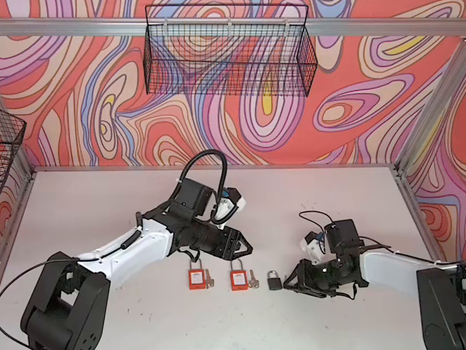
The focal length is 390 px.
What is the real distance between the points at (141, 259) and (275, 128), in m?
0.729
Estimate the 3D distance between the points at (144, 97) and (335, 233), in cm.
63.0
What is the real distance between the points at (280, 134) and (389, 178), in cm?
37.7
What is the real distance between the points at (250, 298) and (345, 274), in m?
0.274
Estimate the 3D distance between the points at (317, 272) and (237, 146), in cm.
51.3
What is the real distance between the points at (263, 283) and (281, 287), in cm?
4.4
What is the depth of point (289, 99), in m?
1.114
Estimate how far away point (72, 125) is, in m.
1.156
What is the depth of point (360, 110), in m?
1.144
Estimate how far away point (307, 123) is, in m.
1.175
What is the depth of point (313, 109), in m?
1.142
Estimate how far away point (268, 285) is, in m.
0.974
